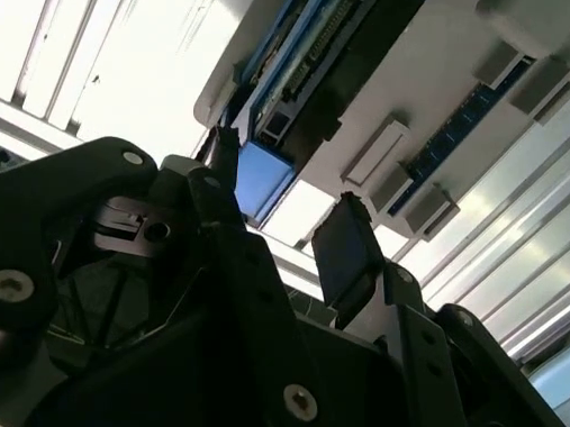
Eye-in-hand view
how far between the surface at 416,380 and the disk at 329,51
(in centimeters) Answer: 10.6 cm.
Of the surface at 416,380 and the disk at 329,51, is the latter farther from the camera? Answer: Yep.
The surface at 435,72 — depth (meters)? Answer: 0.301 m.
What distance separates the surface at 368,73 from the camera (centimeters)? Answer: 15.1 cm.
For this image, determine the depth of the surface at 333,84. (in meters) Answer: 0.152 m.
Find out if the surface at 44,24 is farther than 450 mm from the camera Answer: Nope.
